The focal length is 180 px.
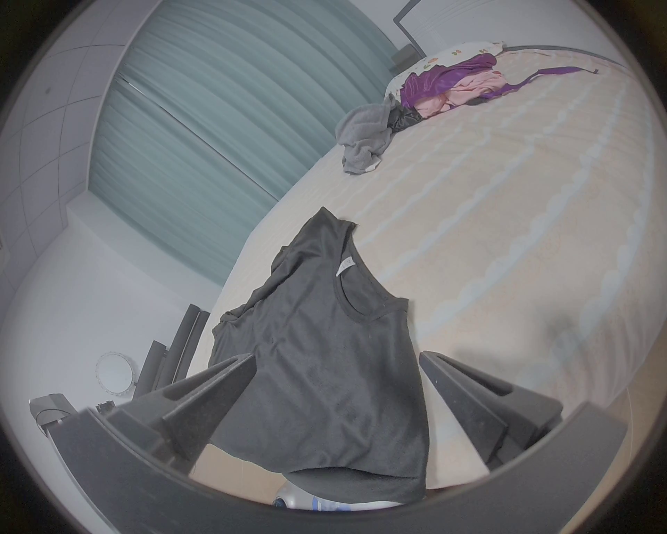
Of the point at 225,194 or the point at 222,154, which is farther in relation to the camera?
the point at 225,194

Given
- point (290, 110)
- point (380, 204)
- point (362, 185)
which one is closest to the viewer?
point (380, 204)

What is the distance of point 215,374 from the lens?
6.3 centimetres

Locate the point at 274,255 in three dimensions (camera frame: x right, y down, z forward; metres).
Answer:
(-0.183, -0.035, 0.545)

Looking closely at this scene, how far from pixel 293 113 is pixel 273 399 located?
171.5cm

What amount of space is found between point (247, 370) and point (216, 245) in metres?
2.358

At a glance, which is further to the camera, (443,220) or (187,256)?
(187,256)

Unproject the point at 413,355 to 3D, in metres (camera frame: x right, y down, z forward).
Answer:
(0.064, 0.071, 0.128)

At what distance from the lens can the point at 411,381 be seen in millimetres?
113

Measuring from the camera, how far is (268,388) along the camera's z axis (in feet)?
0.709

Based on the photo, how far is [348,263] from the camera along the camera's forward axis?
0.813ft

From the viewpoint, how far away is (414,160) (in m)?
0.282

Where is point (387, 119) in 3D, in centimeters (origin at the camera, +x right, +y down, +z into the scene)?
(15.4, -41.2, 40.7)

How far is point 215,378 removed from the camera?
6.0 cm

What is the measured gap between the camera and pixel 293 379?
0.645 ft

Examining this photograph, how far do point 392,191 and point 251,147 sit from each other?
62.26 inches

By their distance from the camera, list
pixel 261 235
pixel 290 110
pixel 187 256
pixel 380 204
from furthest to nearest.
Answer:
pixel 187 256 > pixel 290 110 > pixel 261 235 > pixel 380 204

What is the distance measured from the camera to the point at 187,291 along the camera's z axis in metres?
1.992

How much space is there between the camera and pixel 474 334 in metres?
0.105

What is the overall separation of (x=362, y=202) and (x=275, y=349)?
29.8 centimetres

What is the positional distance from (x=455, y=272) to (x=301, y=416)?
0.686ft

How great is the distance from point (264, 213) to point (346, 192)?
61.22 inches
